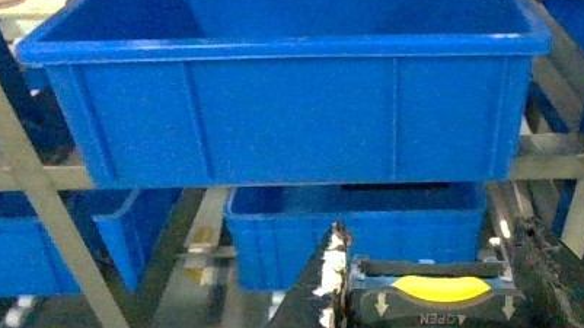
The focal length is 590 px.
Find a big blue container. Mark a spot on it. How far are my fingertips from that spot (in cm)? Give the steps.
Where the fingertips would meet: at (430, 239), depth: about 10.0 cm
Big blue container: at (372, 70), depth: about 50.4 cm
Ahead = object depth - fingertip depth = 50.4 - 10.0 = 40.4 cm
Right of the fingertips: about -1.5 cm
Down from the fingertips: about -5.4 cm
Distance = sqrt(ahead^2 + right^2 + down^2) = sqrt(40.4^2 + (-1.5)^2 + (-5.4)^2) = 40.8 cm
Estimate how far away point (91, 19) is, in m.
0.593
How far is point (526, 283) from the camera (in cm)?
8.9
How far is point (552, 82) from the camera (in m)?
0.823
